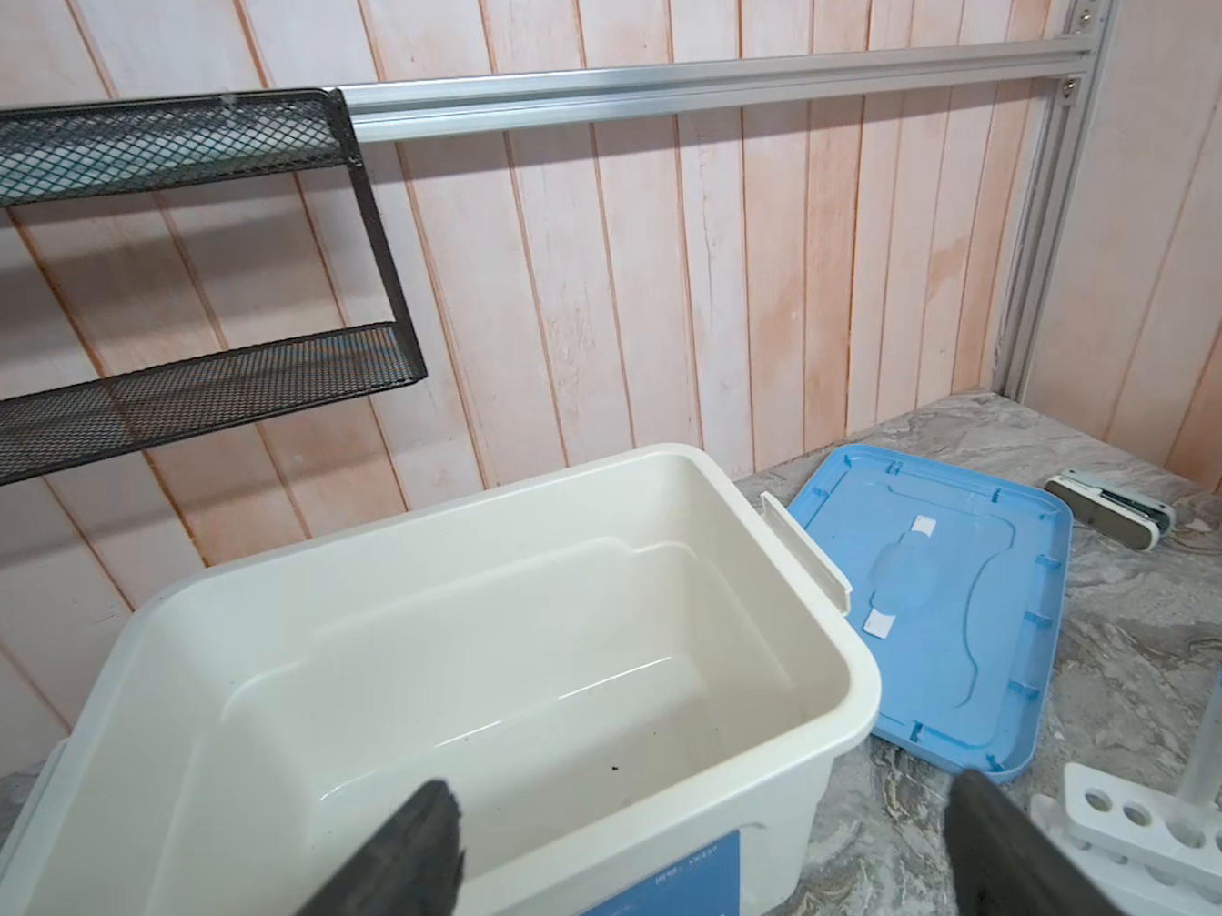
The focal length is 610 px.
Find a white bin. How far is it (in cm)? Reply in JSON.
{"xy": [581, 643], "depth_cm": 45.2}
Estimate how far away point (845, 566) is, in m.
0.57
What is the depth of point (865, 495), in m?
0.65
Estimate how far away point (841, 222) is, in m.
0.64
